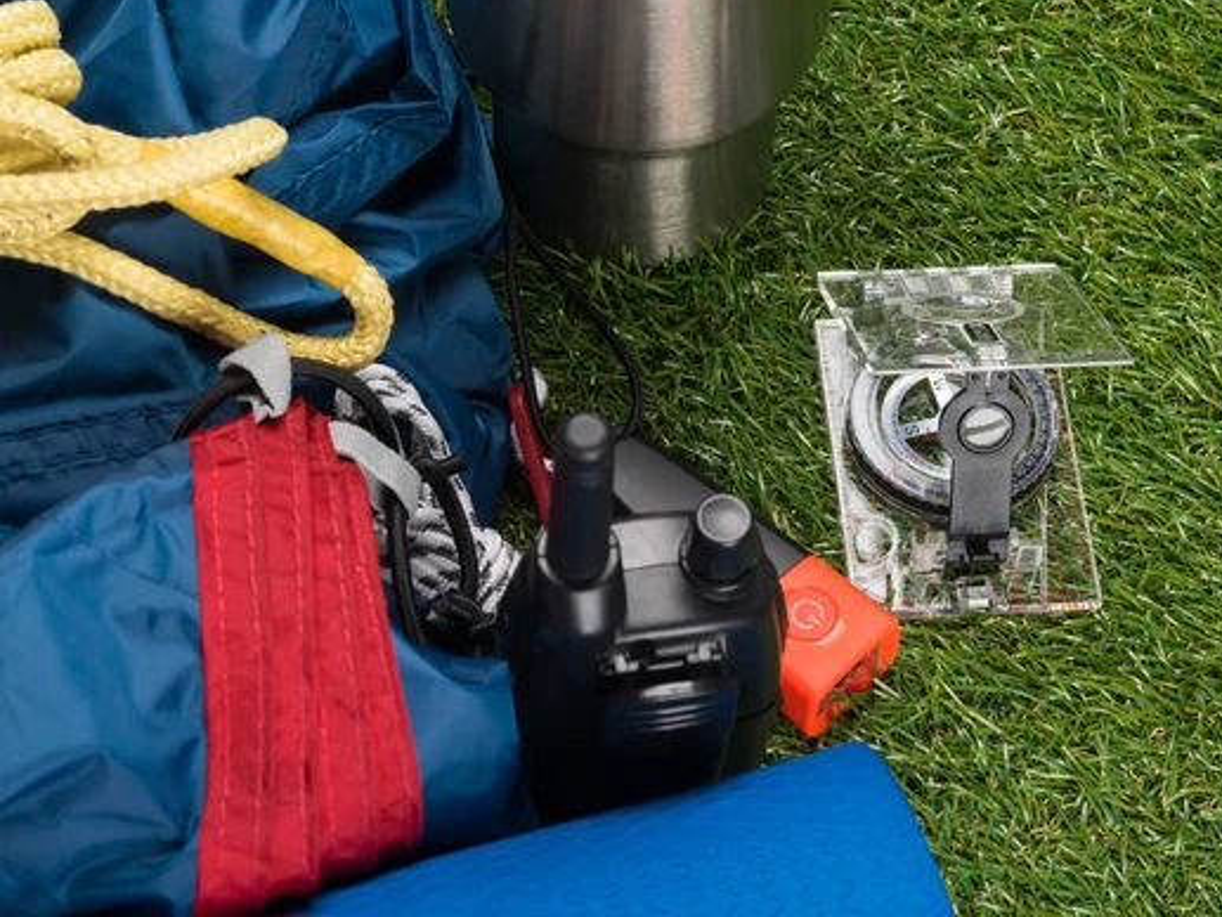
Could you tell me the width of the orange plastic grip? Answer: 2.7 centimeters
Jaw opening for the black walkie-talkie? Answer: 5.9 centimeters
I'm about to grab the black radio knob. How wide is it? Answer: 1.4 centimeters
